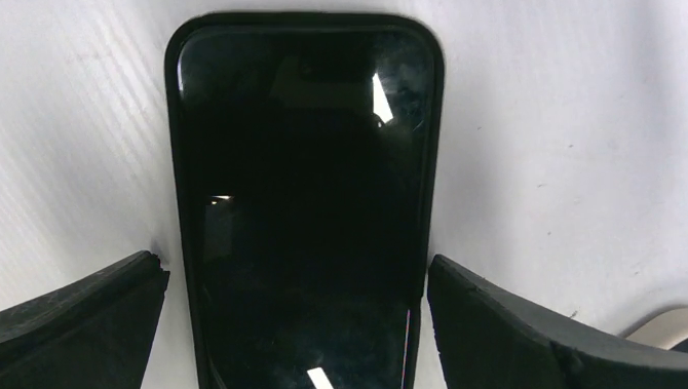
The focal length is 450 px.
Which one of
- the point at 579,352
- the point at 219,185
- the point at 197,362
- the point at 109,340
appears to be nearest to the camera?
the point at 579,352

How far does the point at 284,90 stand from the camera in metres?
0.125

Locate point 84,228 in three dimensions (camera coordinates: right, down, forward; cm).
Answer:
(-8.8, 1.1, 14.2)

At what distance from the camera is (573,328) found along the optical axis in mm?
87

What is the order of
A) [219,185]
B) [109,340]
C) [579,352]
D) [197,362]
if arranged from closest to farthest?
1. [579,352]
2. [109,340]
3. [219,185]
4. [197,362]

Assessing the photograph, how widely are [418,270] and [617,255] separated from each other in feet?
0.227

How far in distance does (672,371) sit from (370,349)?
0.111 m

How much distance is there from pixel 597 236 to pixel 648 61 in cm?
5.5

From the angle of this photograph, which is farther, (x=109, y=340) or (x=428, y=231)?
(x=428, y=231)

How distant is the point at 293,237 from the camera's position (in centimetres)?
13.8

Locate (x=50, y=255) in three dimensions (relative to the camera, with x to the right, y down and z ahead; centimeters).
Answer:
(-10.2, 2.1, 14.5)

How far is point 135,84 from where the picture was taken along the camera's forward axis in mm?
128

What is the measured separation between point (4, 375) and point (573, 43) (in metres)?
0.155

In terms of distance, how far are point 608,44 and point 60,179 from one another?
6.72 inches

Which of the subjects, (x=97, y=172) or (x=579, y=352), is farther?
(x=97, y=172)

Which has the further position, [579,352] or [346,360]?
[346,360]

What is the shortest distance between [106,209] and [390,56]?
102mm

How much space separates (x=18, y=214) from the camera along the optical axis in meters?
0.140

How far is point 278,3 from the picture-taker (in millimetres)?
124

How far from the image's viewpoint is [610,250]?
0.155 m

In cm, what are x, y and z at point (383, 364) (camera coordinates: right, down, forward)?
(1.4, 6.0, 15.5)

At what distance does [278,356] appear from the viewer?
0.152 m

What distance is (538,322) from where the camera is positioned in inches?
3.51
